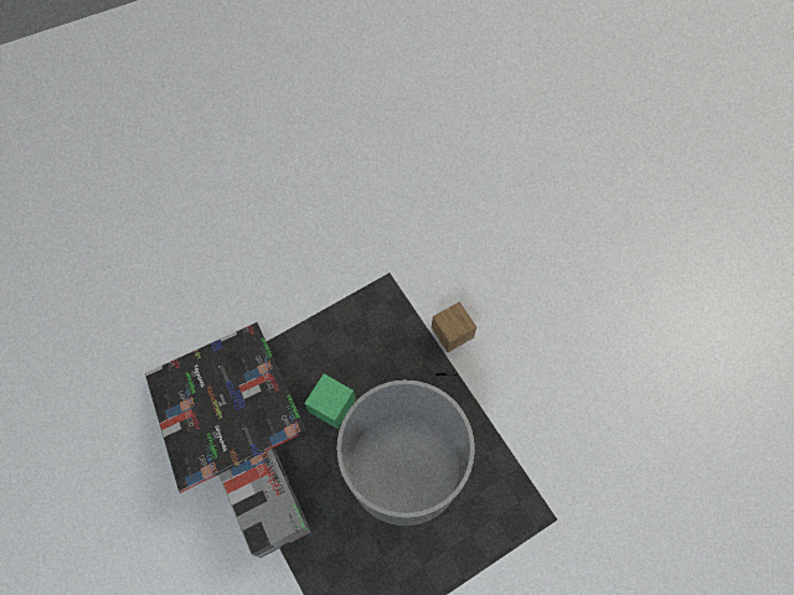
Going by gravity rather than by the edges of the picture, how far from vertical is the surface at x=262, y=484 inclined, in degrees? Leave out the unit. 90
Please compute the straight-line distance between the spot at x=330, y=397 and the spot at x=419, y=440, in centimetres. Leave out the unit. 12
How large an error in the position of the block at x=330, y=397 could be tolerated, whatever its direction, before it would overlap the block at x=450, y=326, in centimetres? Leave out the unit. 13
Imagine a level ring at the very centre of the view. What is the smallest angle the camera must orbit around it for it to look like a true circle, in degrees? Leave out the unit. 23
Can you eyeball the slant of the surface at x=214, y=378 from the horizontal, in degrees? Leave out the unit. 20
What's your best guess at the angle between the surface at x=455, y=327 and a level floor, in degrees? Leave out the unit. 0
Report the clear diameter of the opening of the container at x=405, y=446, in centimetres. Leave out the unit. 13
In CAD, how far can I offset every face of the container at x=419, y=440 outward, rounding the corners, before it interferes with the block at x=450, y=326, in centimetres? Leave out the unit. 8
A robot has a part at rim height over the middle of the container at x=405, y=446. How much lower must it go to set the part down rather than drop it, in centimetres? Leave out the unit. 11
